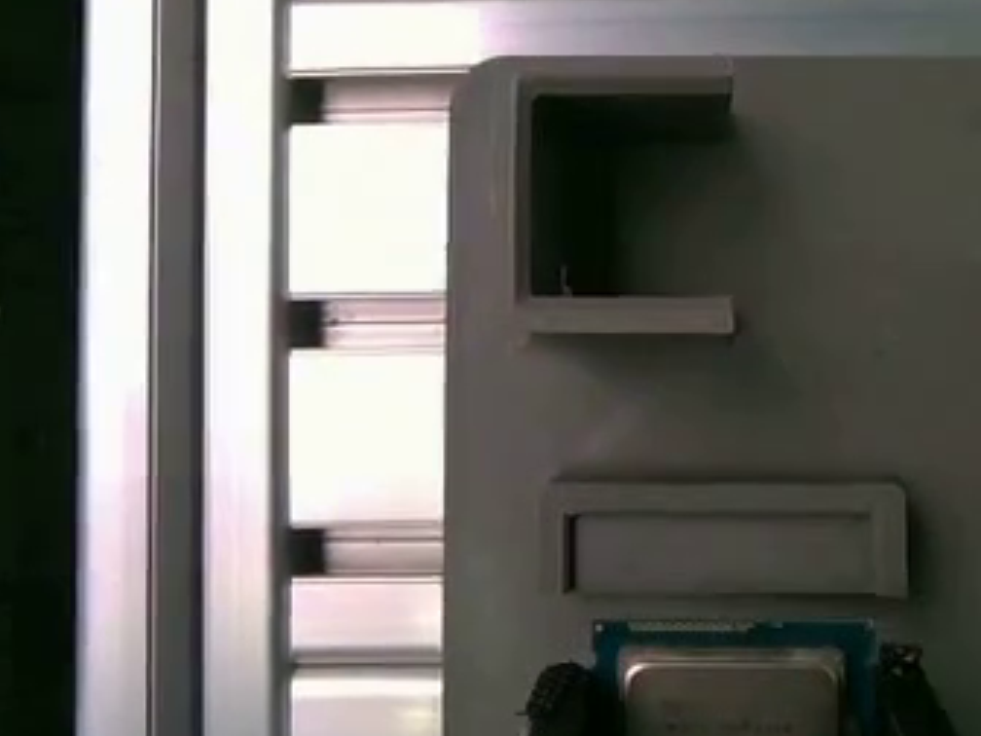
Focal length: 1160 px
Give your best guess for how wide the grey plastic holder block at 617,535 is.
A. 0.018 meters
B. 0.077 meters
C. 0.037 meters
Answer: A.
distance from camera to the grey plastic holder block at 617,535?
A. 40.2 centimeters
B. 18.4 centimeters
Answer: B.
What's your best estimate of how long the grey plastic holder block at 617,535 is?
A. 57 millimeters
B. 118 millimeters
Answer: A.
